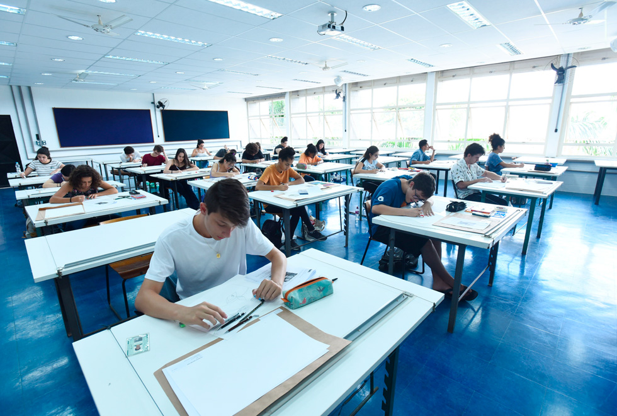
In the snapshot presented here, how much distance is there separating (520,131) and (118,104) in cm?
1296

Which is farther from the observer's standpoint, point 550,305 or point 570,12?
point 570,12

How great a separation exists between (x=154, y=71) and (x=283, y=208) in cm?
627

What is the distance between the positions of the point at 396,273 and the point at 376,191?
998 mm

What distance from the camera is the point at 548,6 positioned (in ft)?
12.2

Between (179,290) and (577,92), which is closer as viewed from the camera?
(179,290)

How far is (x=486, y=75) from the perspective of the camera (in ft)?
26.0

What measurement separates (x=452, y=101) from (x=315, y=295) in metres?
9.20

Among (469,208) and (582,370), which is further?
(469,208)

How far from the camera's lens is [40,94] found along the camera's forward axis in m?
9.27

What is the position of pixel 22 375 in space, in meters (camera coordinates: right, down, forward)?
(-1.82, 1.07, 1.89)

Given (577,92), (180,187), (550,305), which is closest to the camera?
(550,305)

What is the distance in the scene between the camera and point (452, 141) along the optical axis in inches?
347

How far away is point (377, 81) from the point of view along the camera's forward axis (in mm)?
10008

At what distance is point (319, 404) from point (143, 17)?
15.4ft

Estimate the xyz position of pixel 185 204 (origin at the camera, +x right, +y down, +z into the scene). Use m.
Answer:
(-2.55, -0.07, 6.13)

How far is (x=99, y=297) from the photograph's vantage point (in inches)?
109

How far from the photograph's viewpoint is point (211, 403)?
2.34 ft

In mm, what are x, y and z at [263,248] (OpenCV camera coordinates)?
(-234, 208, 1538)

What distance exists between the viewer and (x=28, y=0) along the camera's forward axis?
316 centimetres

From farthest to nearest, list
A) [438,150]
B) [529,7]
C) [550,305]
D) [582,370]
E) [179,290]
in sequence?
[438,150] → [529,7] → [550,305] → [582,370] → [179,290]

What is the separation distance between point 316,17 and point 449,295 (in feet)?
12.2

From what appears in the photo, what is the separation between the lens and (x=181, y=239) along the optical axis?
1.32 m
